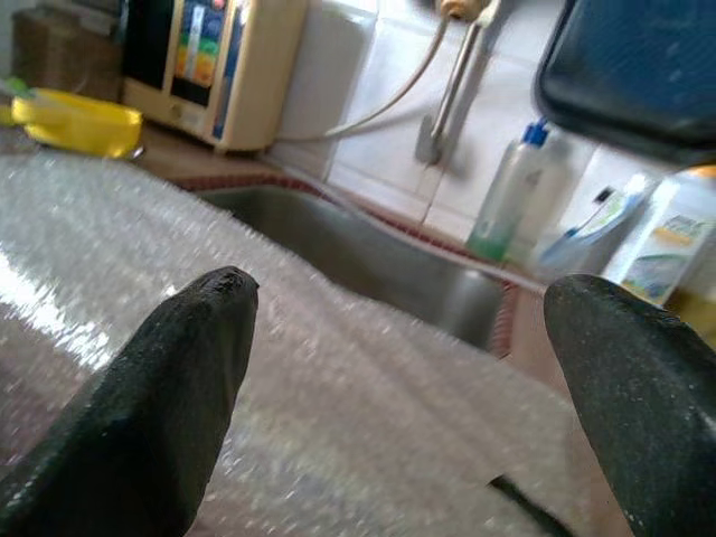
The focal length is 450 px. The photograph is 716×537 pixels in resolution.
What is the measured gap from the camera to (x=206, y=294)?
3.26 inches

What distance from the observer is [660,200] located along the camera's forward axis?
56.8 centimetres

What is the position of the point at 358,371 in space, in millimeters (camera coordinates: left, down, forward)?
(0, 65, 259)

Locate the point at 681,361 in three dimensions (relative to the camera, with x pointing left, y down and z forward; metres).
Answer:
(-0.048, 0.015, 0.065)

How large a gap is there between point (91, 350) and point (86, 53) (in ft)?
1.965

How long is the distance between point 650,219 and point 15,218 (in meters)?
0.673

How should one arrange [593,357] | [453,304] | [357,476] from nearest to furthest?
[593,357] < [357,476] < [453,304]

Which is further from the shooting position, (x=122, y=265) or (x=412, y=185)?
(x=412, y=185)

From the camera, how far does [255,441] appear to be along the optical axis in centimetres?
21.1

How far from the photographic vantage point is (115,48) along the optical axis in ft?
2.247

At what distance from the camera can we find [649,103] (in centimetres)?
54.9

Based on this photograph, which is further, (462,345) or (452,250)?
(452,250)

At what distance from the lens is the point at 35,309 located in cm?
25.5

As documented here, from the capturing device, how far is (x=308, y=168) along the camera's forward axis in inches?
32.32

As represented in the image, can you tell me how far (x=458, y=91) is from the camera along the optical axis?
69.6 centimetres

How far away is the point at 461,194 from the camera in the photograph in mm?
729

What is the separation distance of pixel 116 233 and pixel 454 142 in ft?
1.779

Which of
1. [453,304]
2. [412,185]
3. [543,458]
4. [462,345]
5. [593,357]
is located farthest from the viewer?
[412,185]

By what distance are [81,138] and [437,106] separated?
0.504 m

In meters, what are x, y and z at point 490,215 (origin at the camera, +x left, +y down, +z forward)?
(-0.196, -0.065, 0.657)

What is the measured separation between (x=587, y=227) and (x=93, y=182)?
58.0cm

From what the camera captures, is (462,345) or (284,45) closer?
(462,345)
